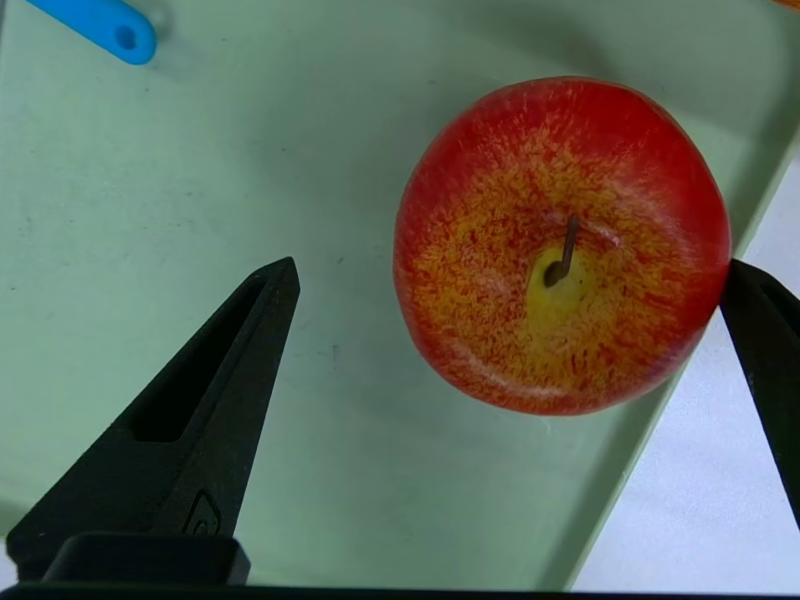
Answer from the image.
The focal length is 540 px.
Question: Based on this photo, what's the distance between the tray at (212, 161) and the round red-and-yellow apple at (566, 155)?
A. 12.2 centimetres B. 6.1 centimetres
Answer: A

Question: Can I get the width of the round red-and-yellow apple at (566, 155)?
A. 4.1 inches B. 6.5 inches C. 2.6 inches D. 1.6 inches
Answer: C

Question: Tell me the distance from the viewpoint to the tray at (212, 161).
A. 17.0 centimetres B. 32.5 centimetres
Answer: A

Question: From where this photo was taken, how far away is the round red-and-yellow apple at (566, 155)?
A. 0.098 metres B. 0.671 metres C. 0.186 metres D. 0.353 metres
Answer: A

